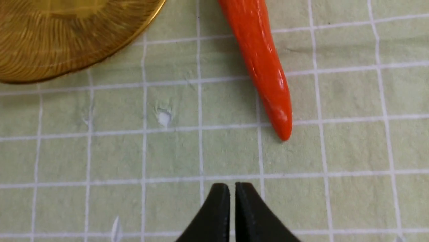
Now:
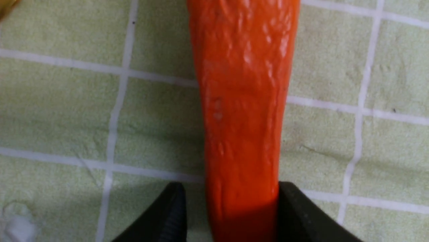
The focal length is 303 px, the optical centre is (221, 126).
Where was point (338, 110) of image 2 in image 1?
[300, 30]
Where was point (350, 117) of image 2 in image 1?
[307, 32]
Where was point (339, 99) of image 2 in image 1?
[299, 25]
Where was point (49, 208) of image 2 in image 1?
[177, 103]
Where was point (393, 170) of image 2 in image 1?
[338, 51]
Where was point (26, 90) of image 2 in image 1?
[160, 56]
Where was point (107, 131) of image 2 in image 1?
[196, 63]
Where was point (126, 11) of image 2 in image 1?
[194, 14]
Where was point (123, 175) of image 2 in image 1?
[205, 82]
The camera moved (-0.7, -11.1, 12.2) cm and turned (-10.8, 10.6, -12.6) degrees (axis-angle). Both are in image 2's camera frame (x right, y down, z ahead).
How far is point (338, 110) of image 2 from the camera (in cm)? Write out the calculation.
Same point in image 1: (300, 30)
Lens distortion: small
With the camera's turn undone = (300, 30) rotated by (10.8, -10.6, 12.6) degrees = (272, -17)
Shift in y = -17 - 110 = -127 px
Pixels from centre = -17 - 126 = -143 px
Depth = (focal length * move down - pixels from centre * move ahead) / shift = (303 * (-11.1) - (-143) * 12.2) / (-127) = (-3363.3 - (-1744.6)) / (-127) = -1618.7 / (-127) = 12.7 cm
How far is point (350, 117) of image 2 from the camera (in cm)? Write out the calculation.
Same point in image 1: (307, 32)
Lens distortion: small
With the camera's turn undone = (307, 32) rotated by (10.8, -10.6, 12.6) degrees = (278, -13)
Shift in y = -13 - 117 = -130 px
Pixels from centre = -13 - 126 = -139 px
Depth = (focal length * move down - pixels from centre * move ahead) / shift = (303 * (-11.1) - (-139) * 12.2) / (-130) = (-3363.3 - (-1695.8)) / (-130) = -1667.5 / (-130) = 12.8 cm
